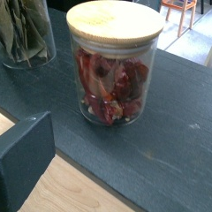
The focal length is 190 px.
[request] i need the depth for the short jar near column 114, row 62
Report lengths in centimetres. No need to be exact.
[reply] Around 13cm.
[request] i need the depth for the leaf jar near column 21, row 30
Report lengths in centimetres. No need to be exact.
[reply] Around 20cm.
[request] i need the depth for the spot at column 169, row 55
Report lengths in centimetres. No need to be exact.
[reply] Around 25cm.
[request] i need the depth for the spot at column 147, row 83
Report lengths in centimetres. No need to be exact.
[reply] Around 16cm.
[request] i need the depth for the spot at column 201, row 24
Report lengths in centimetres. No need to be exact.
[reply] Around 231cm.
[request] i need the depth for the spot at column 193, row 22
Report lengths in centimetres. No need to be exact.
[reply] Around 233cm.
